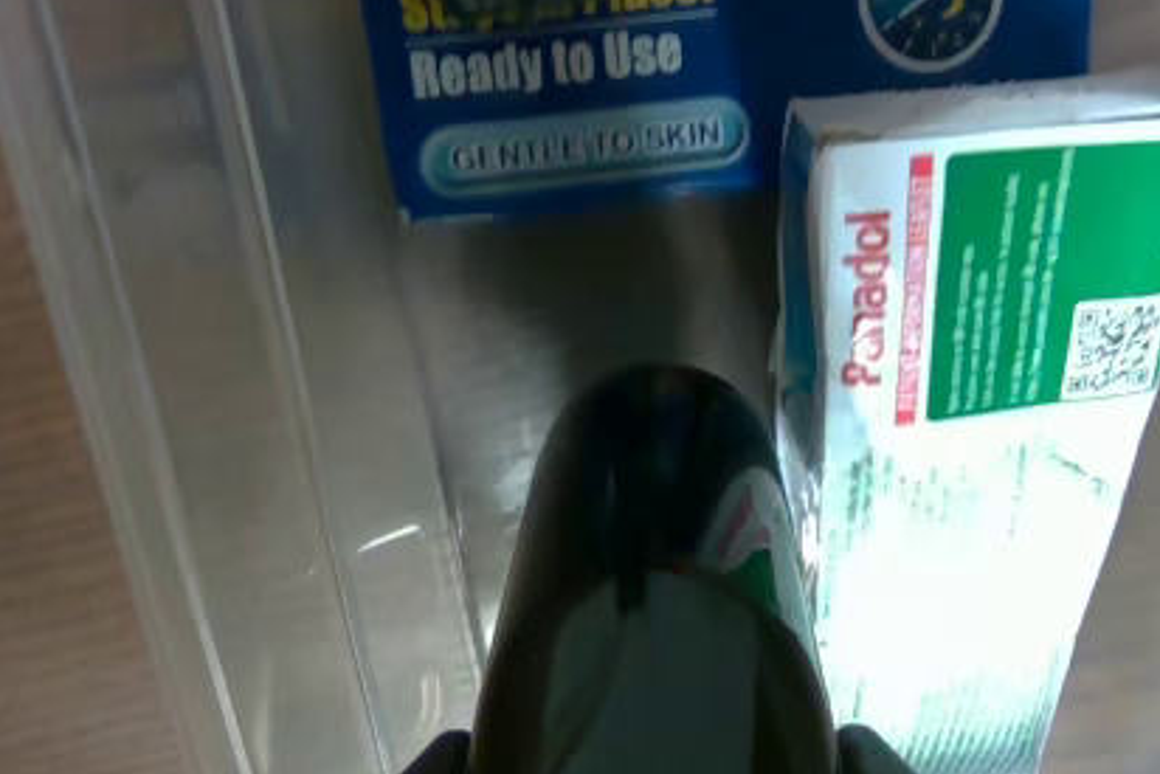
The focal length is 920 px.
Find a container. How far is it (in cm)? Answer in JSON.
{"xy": [330, 361], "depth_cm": 16.0}
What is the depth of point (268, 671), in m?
0.174
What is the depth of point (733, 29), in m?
0.125
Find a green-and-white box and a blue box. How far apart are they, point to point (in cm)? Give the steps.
Green-and-white box: at (1000, 209), depth ~ 10.9 cm
Blue box: at (606, 99), depth ~ 12.5 cm
Difference across the image ~ 5.1 cm
Depth difference = 12.5 - 10.9 = 1.6 cm
Straight-line distance = sqrt(difference across the image**2 + depth difference**2) = sqrt(5.1**2 + 1.6**2) = 5.3 cm
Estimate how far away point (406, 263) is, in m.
0.157
